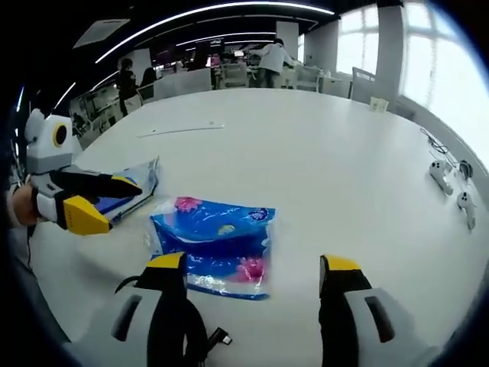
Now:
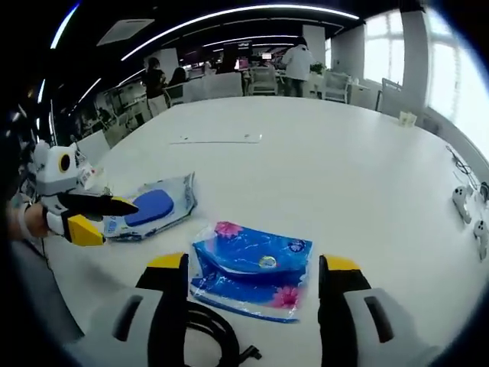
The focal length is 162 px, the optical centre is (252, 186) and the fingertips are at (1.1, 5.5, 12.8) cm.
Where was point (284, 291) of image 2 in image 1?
[249, 262]
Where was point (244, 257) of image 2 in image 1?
[203, 227]
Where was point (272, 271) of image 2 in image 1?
[230, 237]
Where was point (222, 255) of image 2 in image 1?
[181, 227]
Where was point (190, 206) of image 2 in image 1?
[152, 186]
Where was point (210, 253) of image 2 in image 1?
[168, 226]
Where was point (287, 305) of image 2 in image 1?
[254, 278]
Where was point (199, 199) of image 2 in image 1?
[162, 180]
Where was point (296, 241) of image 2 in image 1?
[258, 210]
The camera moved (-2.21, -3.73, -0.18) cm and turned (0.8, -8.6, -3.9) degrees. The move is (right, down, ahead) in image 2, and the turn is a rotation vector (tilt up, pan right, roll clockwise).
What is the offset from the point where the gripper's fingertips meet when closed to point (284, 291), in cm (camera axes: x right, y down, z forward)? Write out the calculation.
In image 1: (249, 262)
Lens distortion: too large to triangulate
Depth by eye: about 14.6 cm
Right of the camera: about 3.5 cm
Down from the camera: about 11.5 cm
From the fingertips = (right, down, depth) - fingertips = (3.5, 11.5, 14.6) - (1.1, 5.5, 12.8) = (2.4, 6.0, 1.8) cm
Is that point where the fingertips would close? no
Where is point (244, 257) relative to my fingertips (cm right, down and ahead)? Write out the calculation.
In image 1: (203, 227)
Lens distortion: too large to triangulate
Depth by eye: about 17.7 cm
Right of the camera: about -0.9 cm
Down from the camera: about 8.4 cm
From the fingertips = (right, down, depth) - fingertips = (-0.9, 8.4, 17.7) - (1.1, 5.5, 12.8) = (-2.0, 2.9, 4.9) cm
Is that point where the fingertips would close? no
